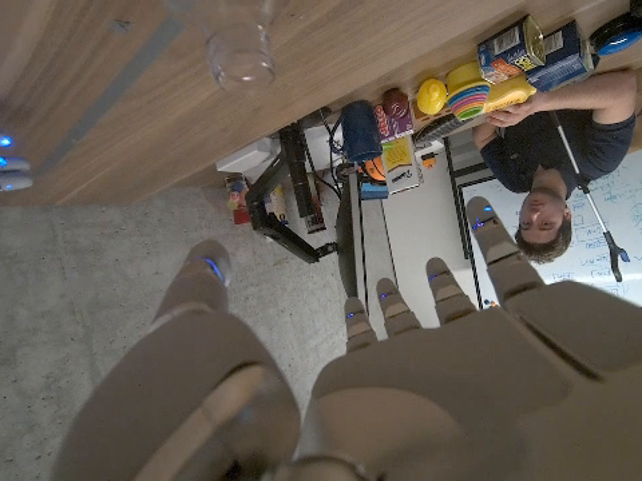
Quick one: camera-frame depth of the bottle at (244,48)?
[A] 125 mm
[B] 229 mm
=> [A]
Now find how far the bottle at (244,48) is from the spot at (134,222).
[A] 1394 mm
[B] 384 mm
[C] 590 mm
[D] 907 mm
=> [D]
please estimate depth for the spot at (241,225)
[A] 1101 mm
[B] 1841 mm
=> [A]
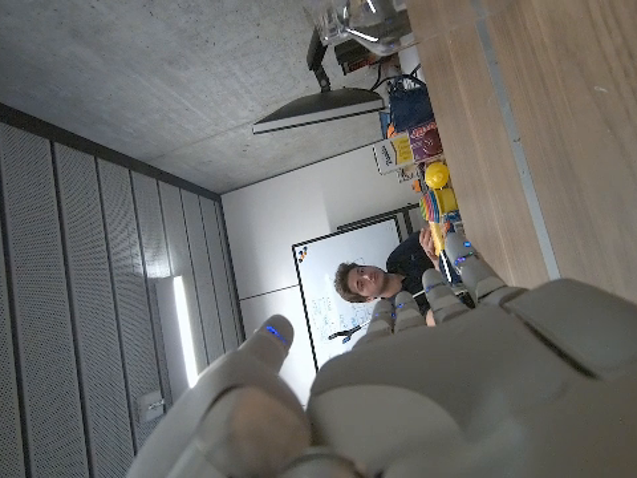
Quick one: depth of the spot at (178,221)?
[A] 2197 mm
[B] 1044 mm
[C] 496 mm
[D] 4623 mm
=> [A]
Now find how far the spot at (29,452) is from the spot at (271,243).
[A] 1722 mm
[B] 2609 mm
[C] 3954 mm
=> [A]
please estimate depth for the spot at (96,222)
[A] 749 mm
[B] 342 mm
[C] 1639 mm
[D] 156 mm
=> [C]
